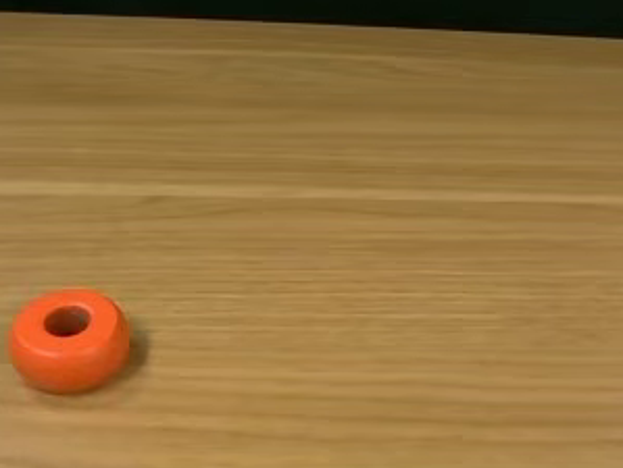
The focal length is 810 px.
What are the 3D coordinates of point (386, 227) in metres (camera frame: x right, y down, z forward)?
(0.037, -0.003, 0.398)

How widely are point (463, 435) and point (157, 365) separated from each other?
0.118 meters

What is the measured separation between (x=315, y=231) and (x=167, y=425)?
135 millimetres

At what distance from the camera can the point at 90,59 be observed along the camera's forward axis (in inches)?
20.98

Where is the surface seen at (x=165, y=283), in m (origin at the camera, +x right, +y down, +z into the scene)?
(-0.063, 0.022, 0.352)

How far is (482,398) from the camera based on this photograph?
1.010 feet

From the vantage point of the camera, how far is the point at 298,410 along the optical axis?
0.974 ft

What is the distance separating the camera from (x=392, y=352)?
32.6 centimetres

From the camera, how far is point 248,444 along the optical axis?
28.3 centimetres

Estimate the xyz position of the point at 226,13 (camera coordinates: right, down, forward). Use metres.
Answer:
(-0.075, -0.196, 0.722)

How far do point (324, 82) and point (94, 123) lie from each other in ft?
0.494

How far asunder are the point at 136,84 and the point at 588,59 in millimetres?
325

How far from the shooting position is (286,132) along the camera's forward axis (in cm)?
47.1

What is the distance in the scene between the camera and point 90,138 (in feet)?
1.479

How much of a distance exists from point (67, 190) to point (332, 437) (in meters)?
0.199

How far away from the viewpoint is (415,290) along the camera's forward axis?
0.360 meters

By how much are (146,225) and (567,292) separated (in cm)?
19.8

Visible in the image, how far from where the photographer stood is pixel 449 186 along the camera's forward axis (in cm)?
43.4

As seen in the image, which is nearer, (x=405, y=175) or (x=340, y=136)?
(x=405, y=175)
